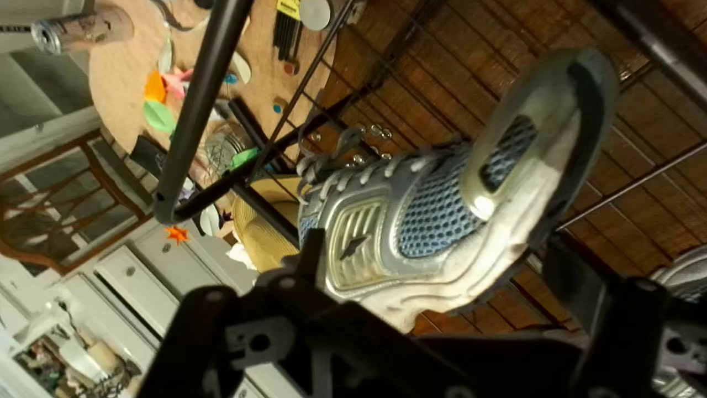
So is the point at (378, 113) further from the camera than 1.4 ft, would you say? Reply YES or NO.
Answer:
YES
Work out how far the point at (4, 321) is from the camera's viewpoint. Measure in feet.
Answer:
about 5 ft
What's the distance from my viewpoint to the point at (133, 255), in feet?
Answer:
about 5 ft
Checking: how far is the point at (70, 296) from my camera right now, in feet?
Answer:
about 5 ft
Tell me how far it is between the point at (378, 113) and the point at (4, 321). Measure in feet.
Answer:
about 6 ft
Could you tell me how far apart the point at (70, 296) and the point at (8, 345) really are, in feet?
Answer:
about 1 ft
